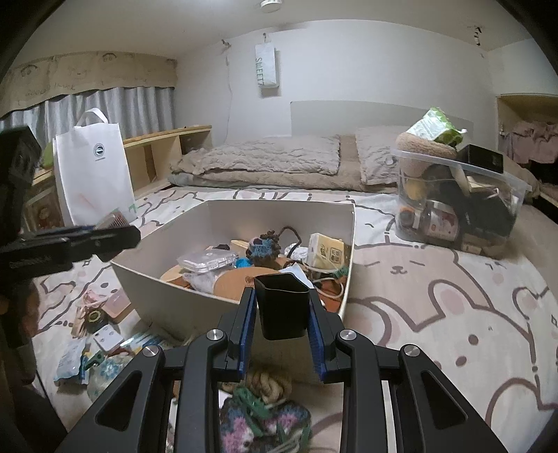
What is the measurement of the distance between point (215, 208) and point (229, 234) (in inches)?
2.52

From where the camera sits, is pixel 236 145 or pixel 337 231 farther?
pixel 236 145

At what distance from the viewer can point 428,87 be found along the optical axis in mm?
778

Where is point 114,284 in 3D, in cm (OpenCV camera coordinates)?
(-36.5, 9.8, 36.0)

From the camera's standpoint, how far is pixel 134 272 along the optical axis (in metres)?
0.207

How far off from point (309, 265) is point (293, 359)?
0.162 meters

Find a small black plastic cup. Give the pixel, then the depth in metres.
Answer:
(283, 308), 0.103 metres

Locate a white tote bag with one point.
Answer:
(92, 167)

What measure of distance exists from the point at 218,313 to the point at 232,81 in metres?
1.441

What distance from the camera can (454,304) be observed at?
0.251 metres

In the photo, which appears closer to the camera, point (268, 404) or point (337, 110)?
point (268, 404)

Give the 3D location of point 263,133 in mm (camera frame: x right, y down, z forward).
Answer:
(-113, -663, 1232)

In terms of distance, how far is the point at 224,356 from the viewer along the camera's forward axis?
7.0 cm

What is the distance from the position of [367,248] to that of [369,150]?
2.072 ft

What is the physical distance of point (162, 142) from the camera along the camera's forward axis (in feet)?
3.398

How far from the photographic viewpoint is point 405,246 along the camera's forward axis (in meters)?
0.424

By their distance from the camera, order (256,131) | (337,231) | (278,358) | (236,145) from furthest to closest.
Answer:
(256,131)
(236,145)
(337,231)
(278,358)

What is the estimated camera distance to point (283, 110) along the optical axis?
1.121 meters

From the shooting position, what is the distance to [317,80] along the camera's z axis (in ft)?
3.186
